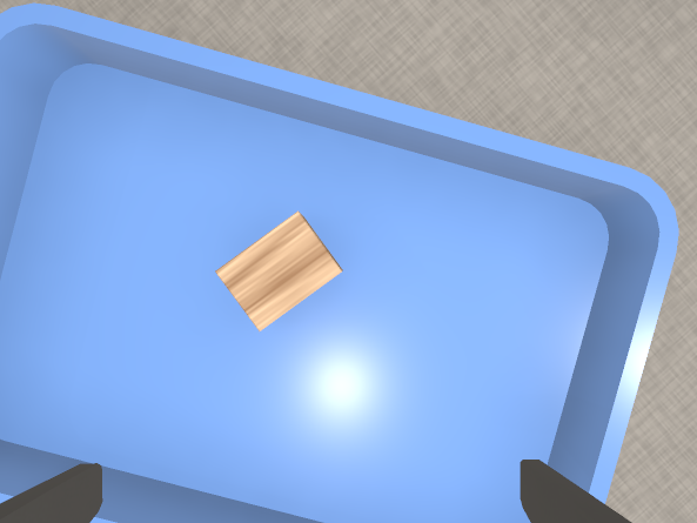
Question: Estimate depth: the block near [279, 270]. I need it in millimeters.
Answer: Roughly 170 millimeters

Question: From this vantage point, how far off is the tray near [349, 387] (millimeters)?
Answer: Roughly 196 millimeters

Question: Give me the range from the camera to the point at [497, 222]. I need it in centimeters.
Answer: Roughly 19.5 centimeters

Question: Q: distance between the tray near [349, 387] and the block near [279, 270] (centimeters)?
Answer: Roughly 6.4 centimeters

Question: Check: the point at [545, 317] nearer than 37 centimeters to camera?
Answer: Yep

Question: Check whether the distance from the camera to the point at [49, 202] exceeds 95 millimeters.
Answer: Yep

